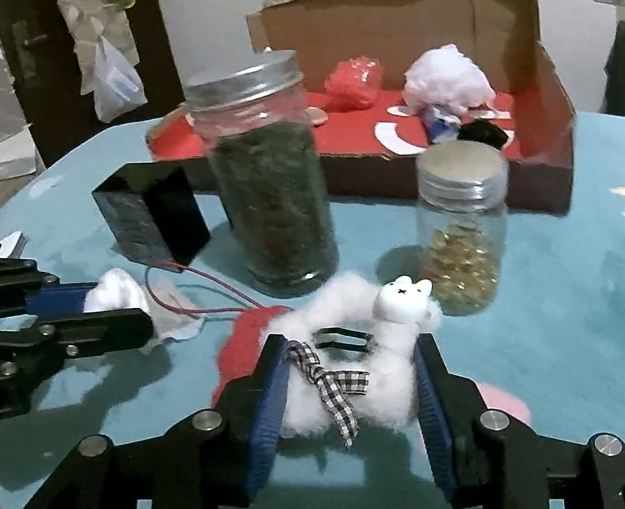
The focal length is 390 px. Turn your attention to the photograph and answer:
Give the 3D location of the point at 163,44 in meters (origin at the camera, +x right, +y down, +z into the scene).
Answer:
(-0.690, -0.931, 1.484)

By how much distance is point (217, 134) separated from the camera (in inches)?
6.29

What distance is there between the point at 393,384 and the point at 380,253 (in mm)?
133

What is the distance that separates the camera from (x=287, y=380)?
0.110 m

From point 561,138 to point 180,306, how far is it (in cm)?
23.6

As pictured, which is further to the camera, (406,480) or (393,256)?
(393,256)

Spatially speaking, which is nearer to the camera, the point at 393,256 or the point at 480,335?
the point at 480,335

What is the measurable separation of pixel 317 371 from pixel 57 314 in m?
0.108

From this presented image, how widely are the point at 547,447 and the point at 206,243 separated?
0.250 metres

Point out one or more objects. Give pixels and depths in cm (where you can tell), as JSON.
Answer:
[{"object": "fluffy hair clip", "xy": [370, 355], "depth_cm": 10.9}, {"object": "cardboard box", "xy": [553, 96]}]

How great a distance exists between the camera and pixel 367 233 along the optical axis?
0.245 m

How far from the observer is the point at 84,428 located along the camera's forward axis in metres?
0.169

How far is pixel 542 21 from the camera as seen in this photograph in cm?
90.5

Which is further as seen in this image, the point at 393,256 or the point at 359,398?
the point at 393,256

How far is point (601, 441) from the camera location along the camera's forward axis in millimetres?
56

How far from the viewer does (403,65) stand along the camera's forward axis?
0.424m

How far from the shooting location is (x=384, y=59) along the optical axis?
1.406ft

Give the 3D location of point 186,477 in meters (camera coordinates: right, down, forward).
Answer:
(-0.024, 0.041, 0.061)
